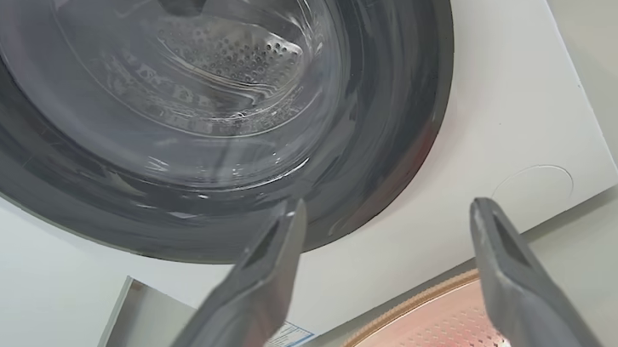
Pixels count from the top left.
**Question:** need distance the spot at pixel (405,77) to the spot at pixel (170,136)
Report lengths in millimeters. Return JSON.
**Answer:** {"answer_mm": 278}

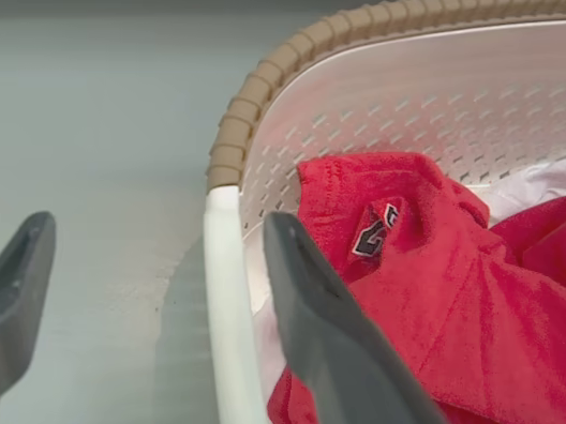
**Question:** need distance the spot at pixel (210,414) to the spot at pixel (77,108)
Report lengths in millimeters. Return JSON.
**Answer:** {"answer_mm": 201}

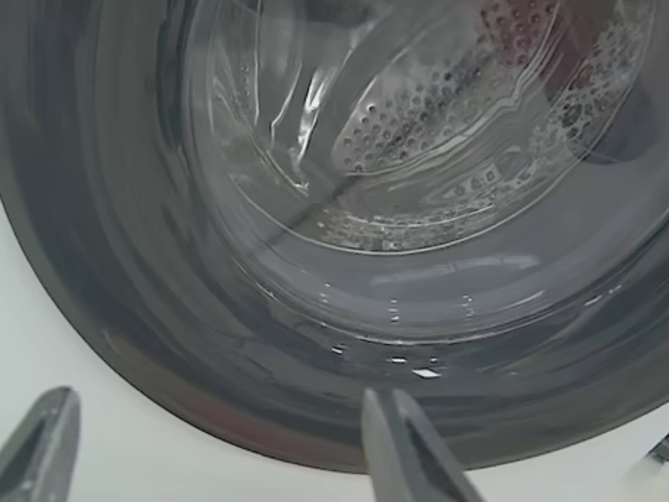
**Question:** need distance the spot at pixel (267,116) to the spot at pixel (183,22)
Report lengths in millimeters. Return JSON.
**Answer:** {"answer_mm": 76}

